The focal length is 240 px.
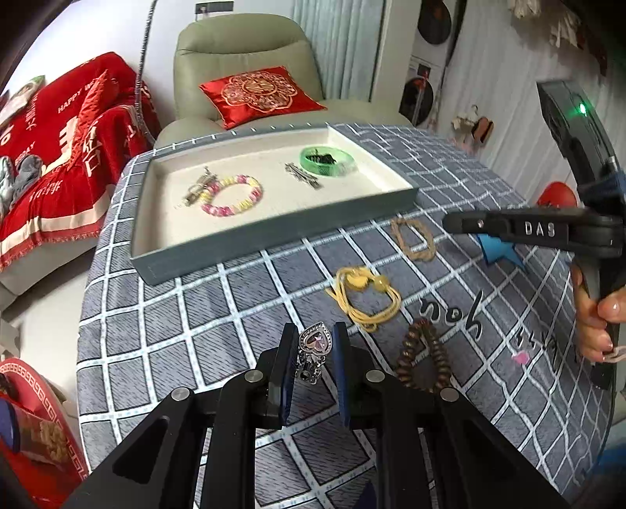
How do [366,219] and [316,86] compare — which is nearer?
[366,219]

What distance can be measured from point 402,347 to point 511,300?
0.505 feet

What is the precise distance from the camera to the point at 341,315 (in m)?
0.172

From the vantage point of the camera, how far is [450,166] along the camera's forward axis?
0.397 metres

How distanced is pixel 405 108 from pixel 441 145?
1356 millimetres

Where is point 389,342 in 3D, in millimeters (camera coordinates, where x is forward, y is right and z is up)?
(160, 52, -53)

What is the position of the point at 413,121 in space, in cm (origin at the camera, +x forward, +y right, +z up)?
(141.0, 70.7, 105.9)

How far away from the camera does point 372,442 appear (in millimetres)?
115

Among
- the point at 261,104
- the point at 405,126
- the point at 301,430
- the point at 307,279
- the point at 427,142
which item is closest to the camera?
the point at 301,430

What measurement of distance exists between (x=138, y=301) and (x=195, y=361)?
0.260 feet

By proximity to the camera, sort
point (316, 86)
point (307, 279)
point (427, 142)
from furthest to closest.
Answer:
point (316, 86) → point (427, 142) → point (307, 279)

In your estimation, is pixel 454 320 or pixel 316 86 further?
pixel 316 86

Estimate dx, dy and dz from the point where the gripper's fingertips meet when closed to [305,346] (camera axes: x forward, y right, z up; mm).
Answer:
(-4, -5, -8)

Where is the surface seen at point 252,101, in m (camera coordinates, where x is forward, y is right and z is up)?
(0.721, -0.236, 0.619)

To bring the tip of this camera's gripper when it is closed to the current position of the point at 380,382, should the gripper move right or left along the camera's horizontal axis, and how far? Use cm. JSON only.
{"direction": "right", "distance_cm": 2.2}

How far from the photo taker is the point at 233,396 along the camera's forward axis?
0.066 metres

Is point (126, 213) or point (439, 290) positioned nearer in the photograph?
point (439, 290)

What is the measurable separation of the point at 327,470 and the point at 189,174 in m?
0.350

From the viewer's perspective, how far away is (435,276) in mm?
205

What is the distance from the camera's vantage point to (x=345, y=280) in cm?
18.8

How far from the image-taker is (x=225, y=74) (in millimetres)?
797

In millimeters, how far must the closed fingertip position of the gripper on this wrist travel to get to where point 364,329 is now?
49

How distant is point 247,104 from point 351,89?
0.643 metres

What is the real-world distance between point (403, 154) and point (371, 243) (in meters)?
0.271

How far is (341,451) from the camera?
0.363 feet

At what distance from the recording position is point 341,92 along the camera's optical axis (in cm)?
108.2

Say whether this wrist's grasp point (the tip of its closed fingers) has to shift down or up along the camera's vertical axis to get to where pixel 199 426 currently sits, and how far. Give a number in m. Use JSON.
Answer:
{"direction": "down", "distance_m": 0.018}
